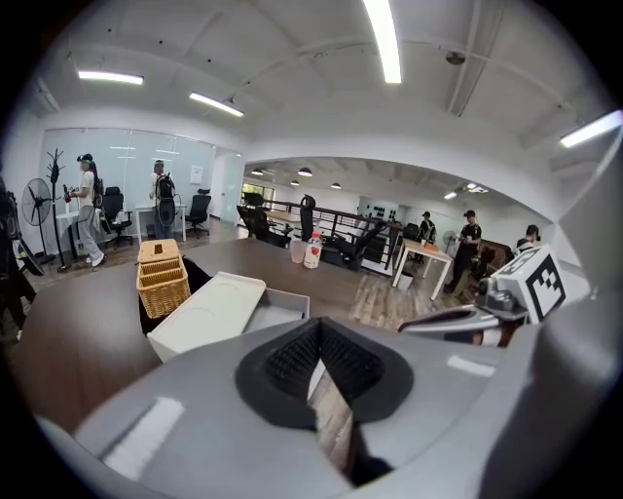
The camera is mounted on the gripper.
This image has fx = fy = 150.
Prompt: Depth to the spot at pixel (332, 200), please. Measure in m. Tell me briefly.
Response: Looks like 4.47 m.

Prompt: Is the spot at pixel (210, 162) nearer the camera than the spot at pixel (227, 158), or is it the reverse? Answer in a sentence.
Response: The spot at pixel (210, 162) is in front.

Prompt: When you look at this picture and think about how far things are from the camera, which would you say is nearer, the spot at pixel (216, 133) or the spot at pixel (366, 178)? Tell me briefly.
Response: Closer: the spot at pixel (216, 133)

Prompt: From the camera, how far is the spot at pixel (390, 267), in m? Answer in a sentence.
Response: It's about 2.84 m away.

Prompt: At what distance from the camera does the spot at pixel (314, 113) appear, in m? Tell me briefly.
Response: Looks like 2.49 m.

Prompt: How far do you reckon the spot at pixel (390, 267) is from the spot at pixel (210, 162), in m? Tell me briefly.
Response: Just about 4.94 m.

Prompt: Please estimate how far the spot at pixel (314, 113) lies from the spot at pixel (332, 200). Measure in m. Answer in a sentence.
Response: They're about 2.48 m apart.

